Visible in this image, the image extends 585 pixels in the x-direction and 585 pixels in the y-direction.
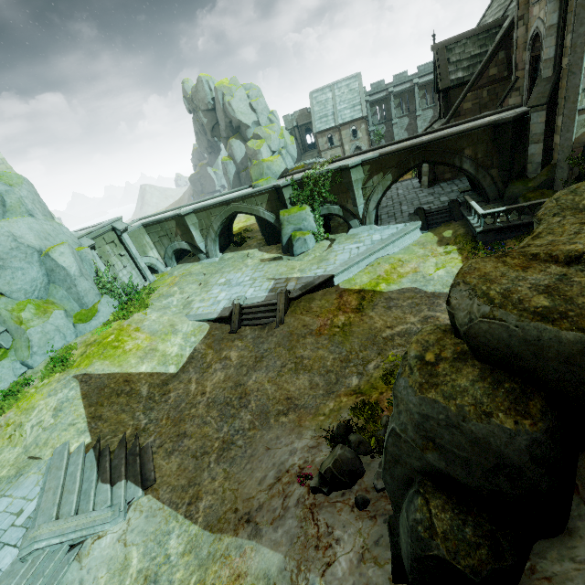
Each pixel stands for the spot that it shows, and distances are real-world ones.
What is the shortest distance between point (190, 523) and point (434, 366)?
920cm

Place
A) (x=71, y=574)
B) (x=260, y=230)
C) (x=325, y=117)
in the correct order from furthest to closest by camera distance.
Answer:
(x=325, y=117) > (x=260, y=230) > (x=71, y=574)

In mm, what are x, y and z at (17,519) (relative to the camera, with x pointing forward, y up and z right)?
(9703, -7535, -9112)

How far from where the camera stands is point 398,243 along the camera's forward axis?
19984 millimetres

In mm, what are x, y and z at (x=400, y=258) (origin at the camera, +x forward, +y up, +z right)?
(18891, 2214, 6995)

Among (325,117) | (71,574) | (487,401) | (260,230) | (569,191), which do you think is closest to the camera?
(487,401)

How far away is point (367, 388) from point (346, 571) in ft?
21.9

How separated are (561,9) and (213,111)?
5339 cm

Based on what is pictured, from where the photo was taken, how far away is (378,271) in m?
18.2

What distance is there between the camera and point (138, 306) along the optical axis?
19906mm

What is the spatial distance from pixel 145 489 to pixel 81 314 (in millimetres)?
13321

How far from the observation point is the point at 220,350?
15906mm

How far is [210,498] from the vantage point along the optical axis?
9.30 meters

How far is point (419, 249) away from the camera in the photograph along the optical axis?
1927 cm

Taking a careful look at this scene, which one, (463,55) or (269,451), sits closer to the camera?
(269,451)

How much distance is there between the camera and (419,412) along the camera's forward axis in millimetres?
3447

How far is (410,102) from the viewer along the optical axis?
4734 centimetres

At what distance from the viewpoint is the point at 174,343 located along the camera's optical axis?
55.2 feet

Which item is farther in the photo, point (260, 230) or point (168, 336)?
point (260, 230)

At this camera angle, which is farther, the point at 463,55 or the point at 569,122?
the point at 463,55

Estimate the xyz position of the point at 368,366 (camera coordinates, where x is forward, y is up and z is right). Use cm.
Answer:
(1277, -321, 333)

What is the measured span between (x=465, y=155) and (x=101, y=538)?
25.2 meters

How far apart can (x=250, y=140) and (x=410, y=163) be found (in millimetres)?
38205
